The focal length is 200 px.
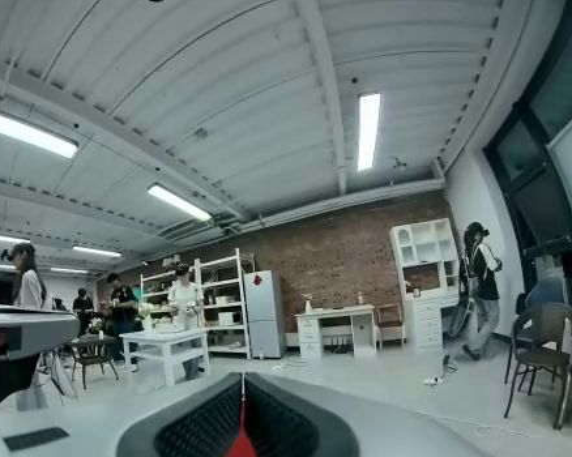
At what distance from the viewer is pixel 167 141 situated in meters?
2.089

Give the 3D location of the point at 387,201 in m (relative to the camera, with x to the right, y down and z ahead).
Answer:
(1.930, -0.547, 3.780)

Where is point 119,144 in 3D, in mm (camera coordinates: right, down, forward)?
(-1709, -1021, 1636)

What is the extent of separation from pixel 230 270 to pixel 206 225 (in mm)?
1149

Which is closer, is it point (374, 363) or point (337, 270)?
point (374, 363)

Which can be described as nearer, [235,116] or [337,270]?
[235,116]

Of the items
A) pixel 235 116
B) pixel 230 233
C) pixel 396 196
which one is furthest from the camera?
pixel 230 233

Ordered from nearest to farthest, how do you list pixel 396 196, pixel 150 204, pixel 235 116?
pixel 235 116 → pixel 150 204 → pixel 396 196

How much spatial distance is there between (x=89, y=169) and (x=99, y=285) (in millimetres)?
4930

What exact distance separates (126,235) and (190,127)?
11.220 ft

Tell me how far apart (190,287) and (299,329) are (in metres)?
1.907

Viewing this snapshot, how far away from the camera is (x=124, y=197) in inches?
105.05

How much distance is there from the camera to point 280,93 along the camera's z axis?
194.6 centimetres

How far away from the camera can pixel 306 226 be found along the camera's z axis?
4.046 meters

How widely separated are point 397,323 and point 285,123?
331.6cm

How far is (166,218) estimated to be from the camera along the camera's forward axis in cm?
369.1

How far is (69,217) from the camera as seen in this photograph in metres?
2.441

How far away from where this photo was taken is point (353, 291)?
137.83 inches

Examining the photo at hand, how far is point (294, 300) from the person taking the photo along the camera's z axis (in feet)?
12.156

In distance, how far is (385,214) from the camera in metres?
3.725

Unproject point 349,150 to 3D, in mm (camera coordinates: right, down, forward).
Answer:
(964, -1170, 3004)

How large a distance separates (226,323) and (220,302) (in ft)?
1.430

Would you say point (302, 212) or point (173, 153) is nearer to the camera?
point (173, 153)
